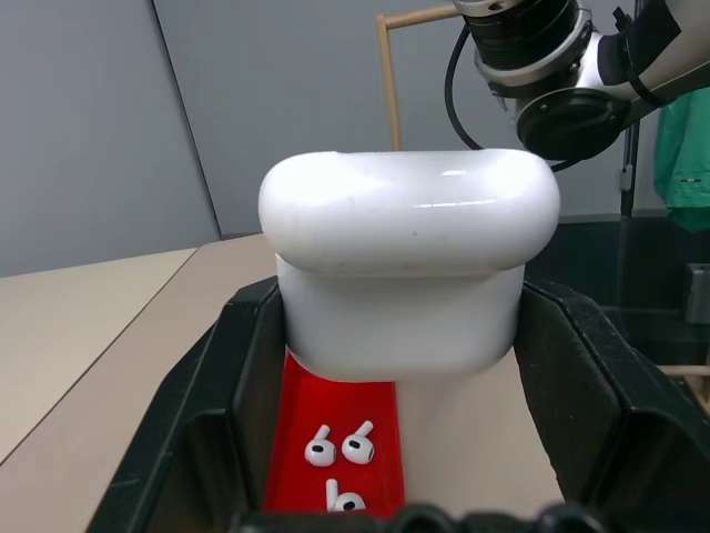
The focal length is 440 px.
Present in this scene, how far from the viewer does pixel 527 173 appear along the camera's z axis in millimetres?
72

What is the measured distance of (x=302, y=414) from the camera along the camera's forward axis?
282mm

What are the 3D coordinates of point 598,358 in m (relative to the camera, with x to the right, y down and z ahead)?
(0.036, 0.013, 0.065)

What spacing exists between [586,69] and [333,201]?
291 millimetres

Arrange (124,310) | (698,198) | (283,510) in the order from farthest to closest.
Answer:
(698,198), (124,310), (283,510)

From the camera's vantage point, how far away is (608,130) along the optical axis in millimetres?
297

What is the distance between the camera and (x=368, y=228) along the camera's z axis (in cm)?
7.1

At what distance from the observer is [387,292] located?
84mm

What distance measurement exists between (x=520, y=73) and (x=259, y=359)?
0.281 meters

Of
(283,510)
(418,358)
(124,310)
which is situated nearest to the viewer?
(418,358)

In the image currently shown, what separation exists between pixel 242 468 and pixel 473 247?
1.96 inches

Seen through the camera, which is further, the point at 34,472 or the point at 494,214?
the point at 34,472

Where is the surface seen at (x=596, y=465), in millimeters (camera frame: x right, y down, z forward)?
(36, 29, 64)

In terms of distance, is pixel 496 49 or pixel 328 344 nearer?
pixel 328 344

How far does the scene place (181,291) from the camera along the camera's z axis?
1.752 ft

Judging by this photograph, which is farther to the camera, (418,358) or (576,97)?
(576,97)

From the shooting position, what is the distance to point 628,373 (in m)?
0.062

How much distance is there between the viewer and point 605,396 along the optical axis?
61mm

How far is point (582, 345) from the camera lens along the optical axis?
2.67 inches

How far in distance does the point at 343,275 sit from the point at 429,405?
8.63 inches

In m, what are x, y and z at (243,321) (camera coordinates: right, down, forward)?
(-0.020, 0.009, 0.076)

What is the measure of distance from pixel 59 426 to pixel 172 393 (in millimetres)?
343

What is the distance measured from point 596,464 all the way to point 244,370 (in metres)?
0.054
